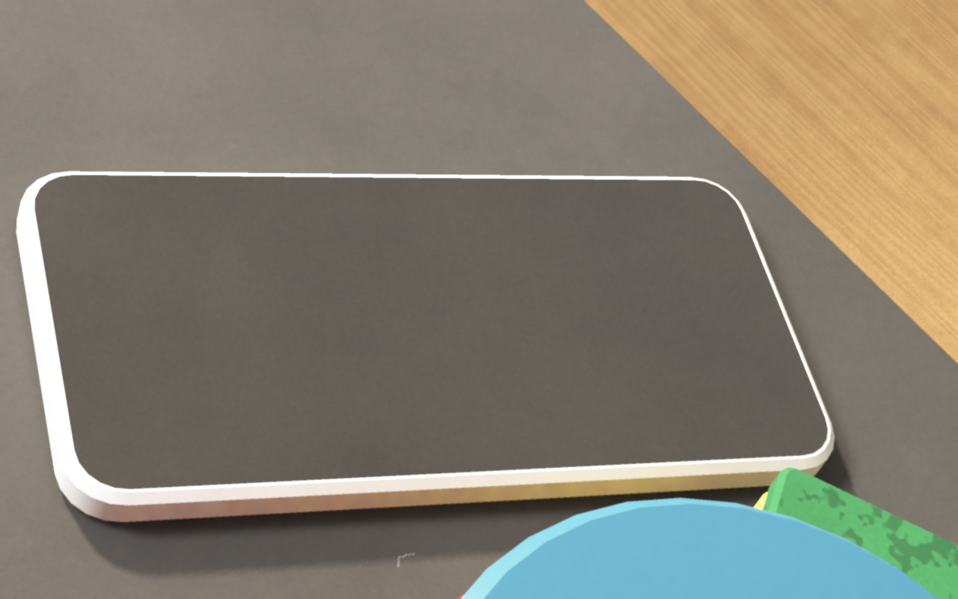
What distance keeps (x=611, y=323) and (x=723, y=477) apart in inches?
1.38

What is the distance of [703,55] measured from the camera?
1.657 metres

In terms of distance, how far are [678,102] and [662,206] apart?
0.041 meters

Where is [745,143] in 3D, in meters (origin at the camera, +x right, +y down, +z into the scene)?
(0.203, -0.119, 1.609)

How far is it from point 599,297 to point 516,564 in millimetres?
168

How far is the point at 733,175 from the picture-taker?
1.418 feet

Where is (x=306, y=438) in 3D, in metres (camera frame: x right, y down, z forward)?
(-0.029, 0.023, 0.349)

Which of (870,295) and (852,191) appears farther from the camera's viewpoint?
(852,191)

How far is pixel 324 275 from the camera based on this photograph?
37.1cm

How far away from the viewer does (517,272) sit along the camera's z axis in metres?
0.386

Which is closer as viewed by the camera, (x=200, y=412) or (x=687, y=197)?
(x=200, y=412)

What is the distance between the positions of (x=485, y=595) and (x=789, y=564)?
0.037m

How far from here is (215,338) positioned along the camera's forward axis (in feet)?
1.167

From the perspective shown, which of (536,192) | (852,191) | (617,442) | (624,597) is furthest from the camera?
(852,191)

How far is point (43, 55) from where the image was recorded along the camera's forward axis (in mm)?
394

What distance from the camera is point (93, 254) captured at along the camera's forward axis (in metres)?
0.359

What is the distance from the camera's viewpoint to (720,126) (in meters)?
1.612

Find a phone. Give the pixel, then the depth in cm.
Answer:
[405, 341], 36.8 cm
